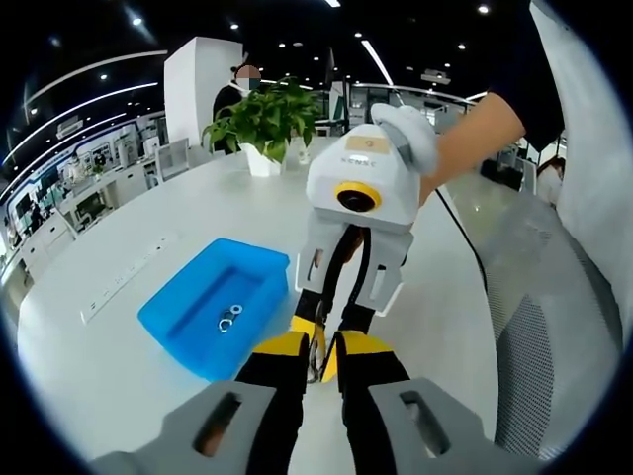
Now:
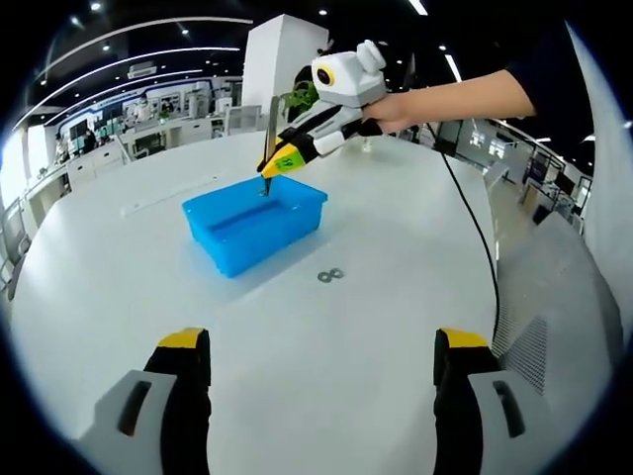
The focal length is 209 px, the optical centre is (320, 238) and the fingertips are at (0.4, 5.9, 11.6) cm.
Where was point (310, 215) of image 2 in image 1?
[277, 285]
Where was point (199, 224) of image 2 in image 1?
[159, 333]
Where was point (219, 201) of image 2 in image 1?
[173, 294]
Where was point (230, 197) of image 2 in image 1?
[183, 284]
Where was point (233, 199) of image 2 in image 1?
[187, 285]
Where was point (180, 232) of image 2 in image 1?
[147, 336]
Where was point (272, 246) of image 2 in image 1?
[251, 337]
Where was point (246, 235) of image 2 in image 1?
[216, 333]
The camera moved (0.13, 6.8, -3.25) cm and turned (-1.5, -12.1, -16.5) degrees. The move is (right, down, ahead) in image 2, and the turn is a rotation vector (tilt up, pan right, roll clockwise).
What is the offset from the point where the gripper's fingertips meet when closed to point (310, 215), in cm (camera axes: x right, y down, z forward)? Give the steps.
Same point in image 1: (277, 285)
Lens distortion: small
Without the rotation = (277, 285) rotated by (1.5, 12.1, 16.5) degrees = (311, 271)
Shift in y = 271 − 215 = 56 px
Pixels from centre = 271 − 238 = 33 px
Depth = (focal length × move down − pixels from centre × move ahead) ÷ shift = (209 × 6.8 − 33 × (-3.25)) ÷ 56 = (1421.2 − (-107.25)) ÷ 56 = 1528.45 ÷ 56 = 27.3 cm
Right of the camera = (x − centre x) × depth ÷ focal length = (310 − 320) × 27.3 ÷ 209 = -1.3 cm
Down from the camera = (y − centre y) × depth ÷ focal length = (215 − 238) × 27.3 ÷ 209 = -3.0 cm
Offset = (right, down, depth) − fingertips = (-1.3, -3.0, 27.3) − (0.4, 5.9, 11.6) = (-1.7, -8.9, 15.7) cm
Between the fingers? no
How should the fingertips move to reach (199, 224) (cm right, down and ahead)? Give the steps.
Same point in image 1: (159, 333)
Lens distortion: too large to triangulate
Depth by eye ≈ 19.7 cm
Right of the camera ≈ -13.0 cm
Down from the camera ≈ -1.6 cm
Offset = (right, down, depth) − fingertips = (-13.0, -1.6, 19.7) − (0.4, 5.9, 11.6) = (-13.4, -7.5, 8.1) cm
Between the fingers? no
